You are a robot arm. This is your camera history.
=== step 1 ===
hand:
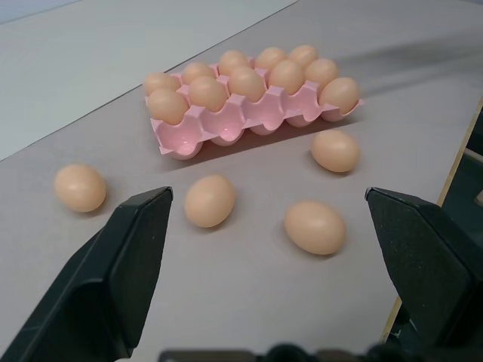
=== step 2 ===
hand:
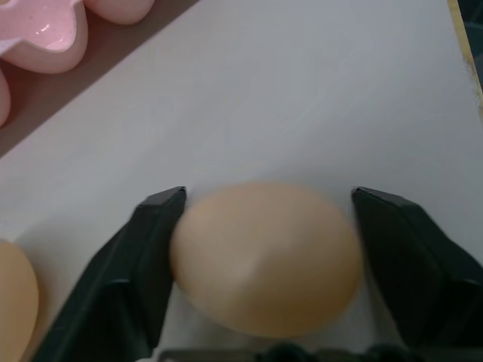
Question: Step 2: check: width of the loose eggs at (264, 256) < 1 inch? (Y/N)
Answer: N.

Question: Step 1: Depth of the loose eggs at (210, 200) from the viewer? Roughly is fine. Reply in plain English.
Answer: The loose eggs at (210, 200) is at a depth of 9 inches.

